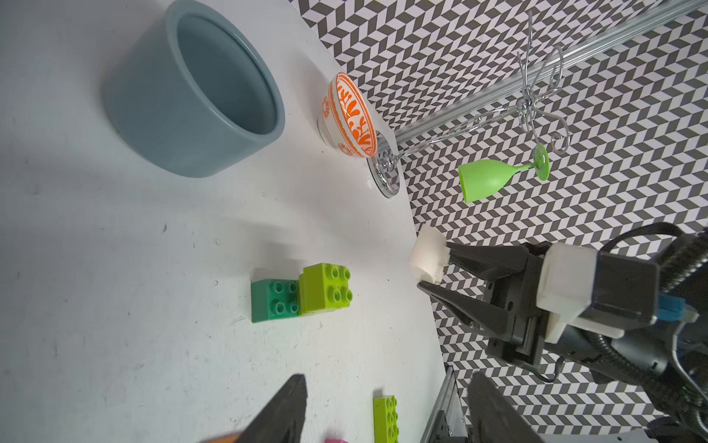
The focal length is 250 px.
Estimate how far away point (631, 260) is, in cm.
13.0
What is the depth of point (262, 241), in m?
0.237
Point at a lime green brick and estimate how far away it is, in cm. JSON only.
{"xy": [325, 294], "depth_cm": 20.6}
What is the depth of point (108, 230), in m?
0.141
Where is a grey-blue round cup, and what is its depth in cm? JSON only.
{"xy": [193, 100], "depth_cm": 13.4}
